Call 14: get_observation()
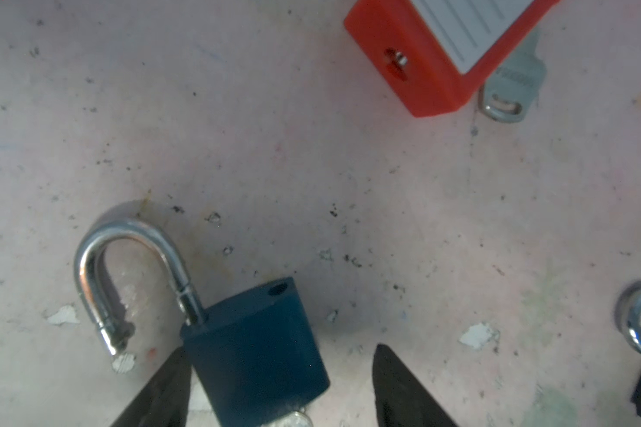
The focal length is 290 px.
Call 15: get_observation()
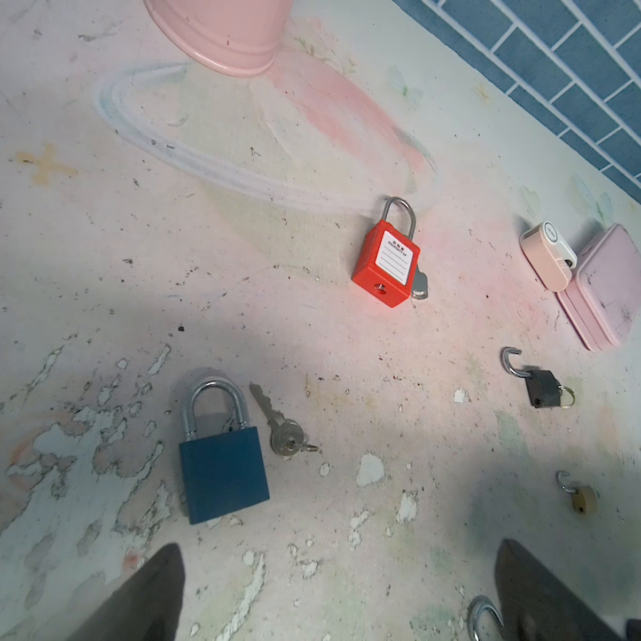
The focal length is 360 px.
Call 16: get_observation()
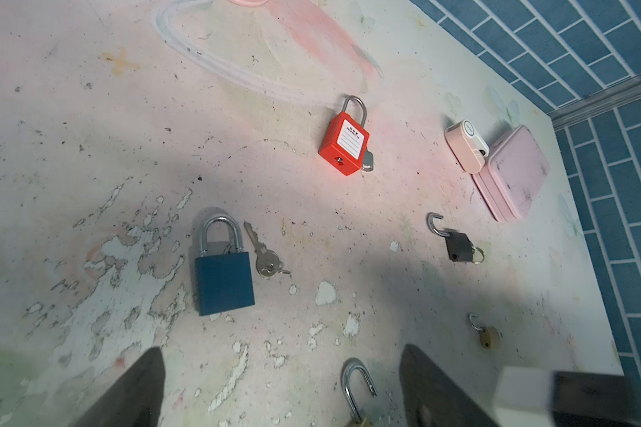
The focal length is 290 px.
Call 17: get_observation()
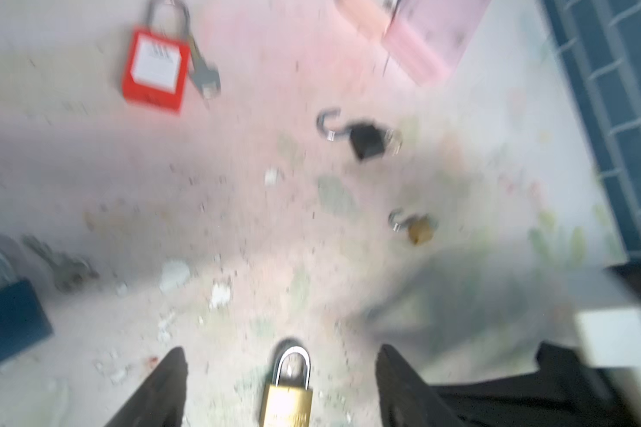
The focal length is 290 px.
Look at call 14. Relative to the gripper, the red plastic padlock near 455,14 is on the right.
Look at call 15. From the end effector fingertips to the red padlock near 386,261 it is 0.195 m.
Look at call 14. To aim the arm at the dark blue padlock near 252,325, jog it 0.007 m left and 0.018 m up.
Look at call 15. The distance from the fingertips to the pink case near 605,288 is 0.440 m.
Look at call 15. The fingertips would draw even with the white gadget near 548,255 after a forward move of 0.310 m.
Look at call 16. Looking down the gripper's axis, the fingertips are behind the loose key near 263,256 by 0.120 m.
